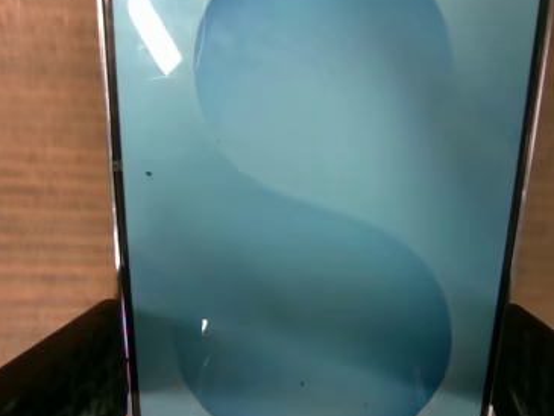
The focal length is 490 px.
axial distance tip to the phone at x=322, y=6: 0.7 cm.
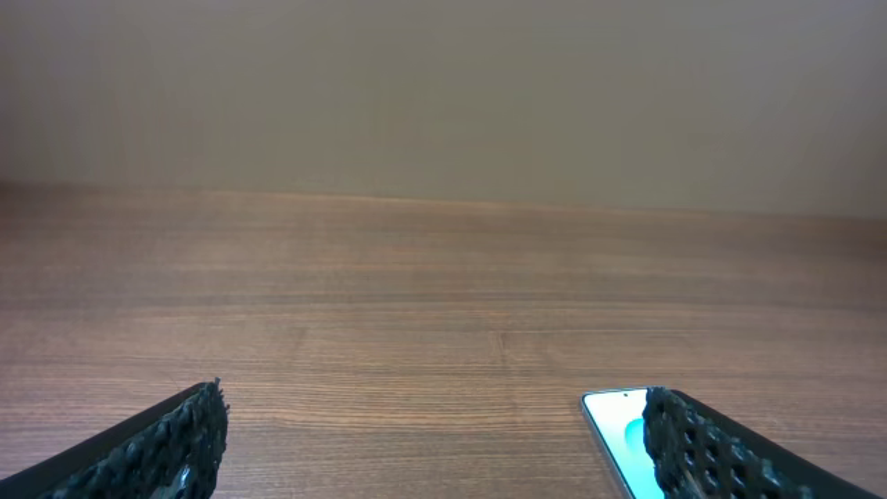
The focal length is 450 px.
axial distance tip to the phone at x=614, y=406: 16.2 cm.
